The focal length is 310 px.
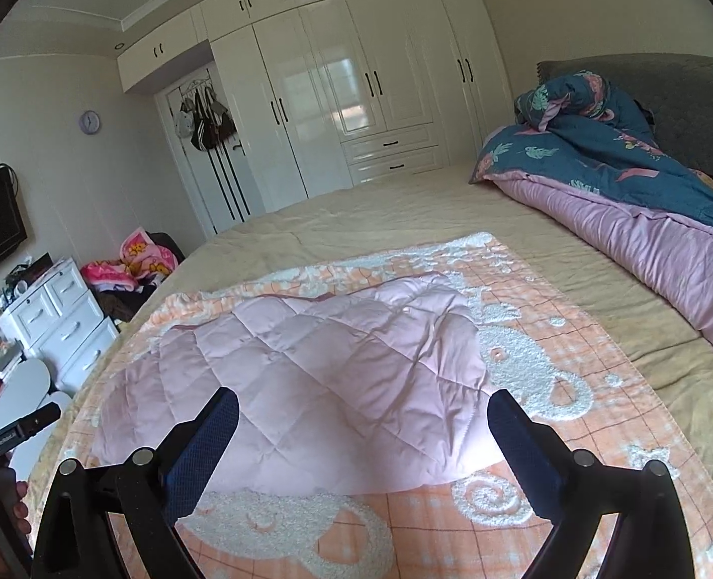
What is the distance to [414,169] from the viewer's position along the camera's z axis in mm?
2435

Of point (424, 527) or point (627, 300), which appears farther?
point (627, 300)

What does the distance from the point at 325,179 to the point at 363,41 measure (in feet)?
4.143

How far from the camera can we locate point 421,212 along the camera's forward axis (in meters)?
0.951

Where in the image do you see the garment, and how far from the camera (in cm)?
(316, 379), 29.0 cm

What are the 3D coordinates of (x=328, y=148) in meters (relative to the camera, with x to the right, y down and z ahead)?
(-0.232, -1.159, 2.345)

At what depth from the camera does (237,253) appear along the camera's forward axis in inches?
44.17

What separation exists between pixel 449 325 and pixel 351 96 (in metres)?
2.431

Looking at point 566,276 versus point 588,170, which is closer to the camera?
point 566,276

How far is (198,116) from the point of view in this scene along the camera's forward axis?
8.168ft

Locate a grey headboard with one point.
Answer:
(693,92)

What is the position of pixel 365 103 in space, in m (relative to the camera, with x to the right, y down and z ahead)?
(0.062, -1.500, 2.166)

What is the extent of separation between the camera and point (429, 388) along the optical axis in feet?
0.837

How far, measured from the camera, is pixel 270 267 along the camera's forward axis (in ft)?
2.847

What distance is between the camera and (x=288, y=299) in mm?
452

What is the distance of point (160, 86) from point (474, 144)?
3206 mm

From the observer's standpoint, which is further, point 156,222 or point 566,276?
point 156,222

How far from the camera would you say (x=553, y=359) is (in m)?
0.321

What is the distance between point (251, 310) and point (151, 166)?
2.957m
